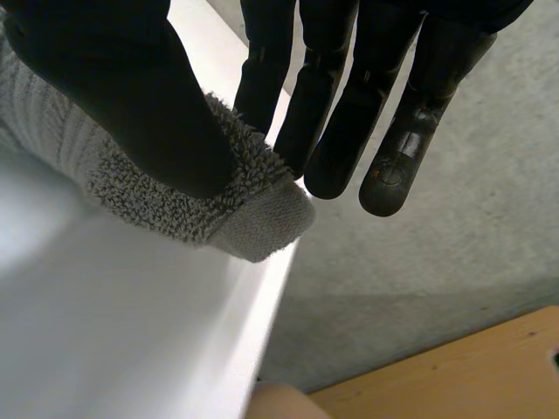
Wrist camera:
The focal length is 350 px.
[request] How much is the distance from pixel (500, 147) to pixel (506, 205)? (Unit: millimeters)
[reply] 120 millimeters
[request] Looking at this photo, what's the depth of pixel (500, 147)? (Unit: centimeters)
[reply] 59.1 centimeters
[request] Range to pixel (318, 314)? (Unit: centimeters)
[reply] 89.9 centimeters
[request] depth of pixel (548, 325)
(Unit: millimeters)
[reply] 672 millimeters
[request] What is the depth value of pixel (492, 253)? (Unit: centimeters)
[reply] 69.5 centimeters
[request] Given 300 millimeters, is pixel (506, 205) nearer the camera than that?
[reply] No
